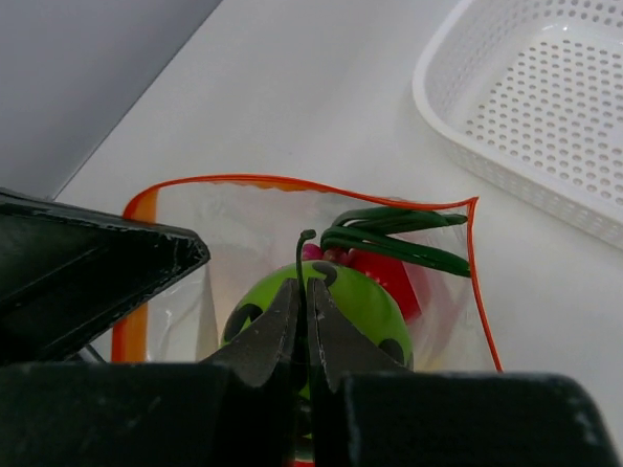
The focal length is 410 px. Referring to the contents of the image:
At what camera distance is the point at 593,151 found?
14.28 inches

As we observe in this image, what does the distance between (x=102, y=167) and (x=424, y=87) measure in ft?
1.430

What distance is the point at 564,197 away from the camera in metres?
0.281

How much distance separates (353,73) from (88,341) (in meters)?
0.428

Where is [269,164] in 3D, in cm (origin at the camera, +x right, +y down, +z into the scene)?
(-4.8, -7.8, 46.9)

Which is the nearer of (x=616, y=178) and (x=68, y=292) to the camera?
(x=68, y=292)

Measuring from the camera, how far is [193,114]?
1.763 ft

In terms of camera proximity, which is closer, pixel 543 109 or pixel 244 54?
pixel 543 109

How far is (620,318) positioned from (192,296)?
1.257 feet

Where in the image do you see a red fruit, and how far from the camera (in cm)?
(394, 274), 30.5 cm

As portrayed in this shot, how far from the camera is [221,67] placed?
1.824ft

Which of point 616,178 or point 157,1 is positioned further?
point 157,1

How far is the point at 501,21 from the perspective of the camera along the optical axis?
0.404 metres

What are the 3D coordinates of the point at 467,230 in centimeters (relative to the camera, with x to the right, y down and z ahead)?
(14.0, -0.2, 36.7)

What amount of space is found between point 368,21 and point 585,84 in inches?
10.19

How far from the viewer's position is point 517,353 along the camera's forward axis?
325 millimetres

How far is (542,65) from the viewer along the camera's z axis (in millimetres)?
409

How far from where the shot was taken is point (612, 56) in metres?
0.390

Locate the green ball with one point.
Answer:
(362,306)
